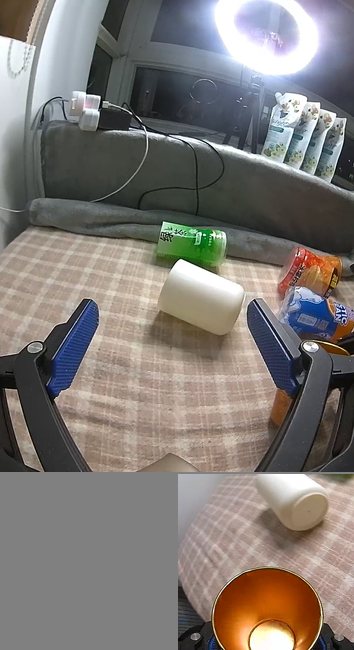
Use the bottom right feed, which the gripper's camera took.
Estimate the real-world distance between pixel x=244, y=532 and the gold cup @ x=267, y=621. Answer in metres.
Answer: 0.160 metres.
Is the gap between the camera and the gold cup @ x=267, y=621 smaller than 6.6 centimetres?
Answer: No.
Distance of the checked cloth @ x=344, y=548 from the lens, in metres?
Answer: 0.145 metres.
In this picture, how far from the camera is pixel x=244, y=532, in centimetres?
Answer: 23.6 centimetres.
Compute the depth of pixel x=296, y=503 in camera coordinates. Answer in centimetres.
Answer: 13.0 centimetres.
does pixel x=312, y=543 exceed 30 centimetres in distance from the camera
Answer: No.
